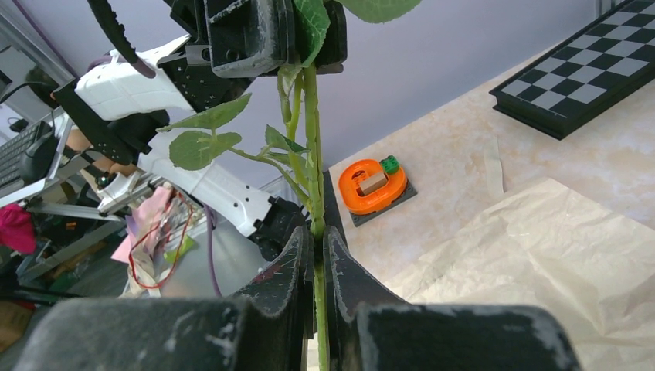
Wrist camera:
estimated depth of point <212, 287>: 705 millimetres.
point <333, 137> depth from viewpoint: 820 millimetres.
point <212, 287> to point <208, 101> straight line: 513 millimetres.
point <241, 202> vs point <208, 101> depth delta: 198 millimetres.
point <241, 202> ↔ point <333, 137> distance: 379 millimetres.
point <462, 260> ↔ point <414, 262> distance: 67 millimetres.
